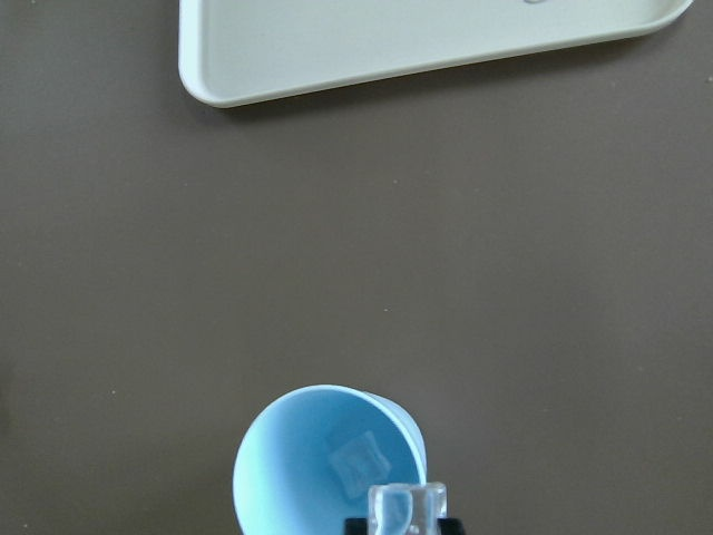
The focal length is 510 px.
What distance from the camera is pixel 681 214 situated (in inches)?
10.21

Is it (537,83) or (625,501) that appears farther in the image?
(537,83)

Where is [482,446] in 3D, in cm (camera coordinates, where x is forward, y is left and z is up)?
(26.3, -6.4, -9.2)

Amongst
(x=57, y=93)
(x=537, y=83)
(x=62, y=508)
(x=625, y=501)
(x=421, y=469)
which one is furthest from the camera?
(x=57, y=93)

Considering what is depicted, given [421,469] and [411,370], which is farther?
[411,370]

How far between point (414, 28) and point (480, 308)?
0.173 meters

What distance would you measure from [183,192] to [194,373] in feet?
0.381

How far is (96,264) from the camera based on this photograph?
1.116 feet

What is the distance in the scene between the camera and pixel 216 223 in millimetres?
324

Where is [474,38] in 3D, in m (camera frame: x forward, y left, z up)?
(0.301, -0.068, 0.133)

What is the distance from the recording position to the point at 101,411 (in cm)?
32.0

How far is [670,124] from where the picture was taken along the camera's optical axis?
268 millimetres

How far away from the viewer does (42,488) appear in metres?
0.320

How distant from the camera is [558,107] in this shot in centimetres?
28.4

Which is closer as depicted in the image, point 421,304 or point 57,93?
point 421,304

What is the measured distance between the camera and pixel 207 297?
0.316 meters

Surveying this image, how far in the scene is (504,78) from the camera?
0.966 ft

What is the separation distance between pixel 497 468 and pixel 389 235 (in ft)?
0.443

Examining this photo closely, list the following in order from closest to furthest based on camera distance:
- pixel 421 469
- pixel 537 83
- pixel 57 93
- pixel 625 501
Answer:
pixel 421 469
pixel 625 501
pixel 537 83
pixel 57 93

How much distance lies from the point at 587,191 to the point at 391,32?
15.0 cm

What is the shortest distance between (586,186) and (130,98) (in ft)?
0.987

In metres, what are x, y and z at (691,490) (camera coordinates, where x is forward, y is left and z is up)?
(0.237, -0.155, -0.104)

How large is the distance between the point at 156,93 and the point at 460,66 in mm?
205
